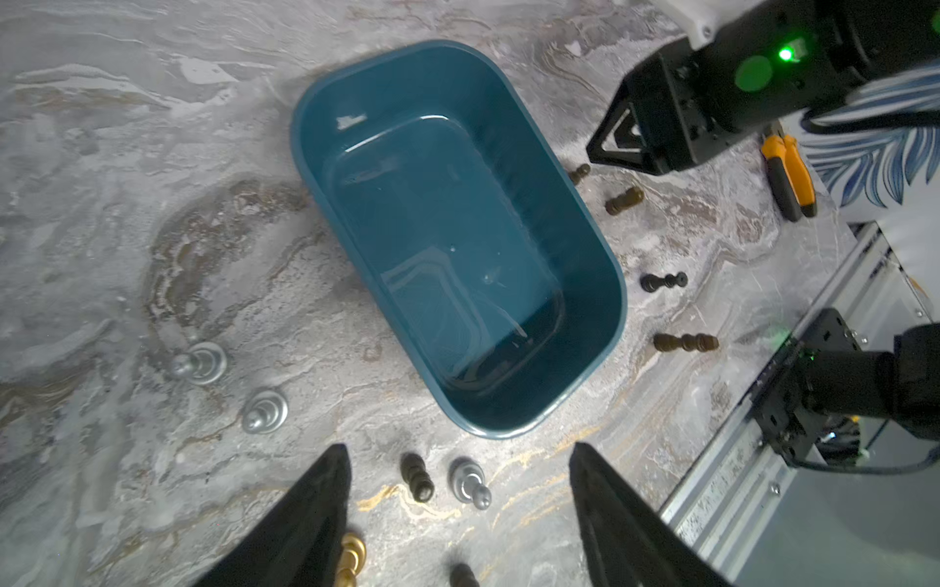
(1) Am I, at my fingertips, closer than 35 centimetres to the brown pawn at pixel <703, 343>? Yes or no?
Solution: Yes
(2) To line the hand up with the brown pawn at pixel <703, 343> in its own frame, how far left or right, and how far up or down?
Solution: Right: 20.5 centimetres, down: 8.6 centimetres
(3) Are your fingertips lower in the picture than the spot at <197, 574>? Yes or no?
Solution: No
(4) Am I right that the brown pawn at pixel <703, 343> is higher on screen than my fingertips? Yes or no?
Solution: Yes
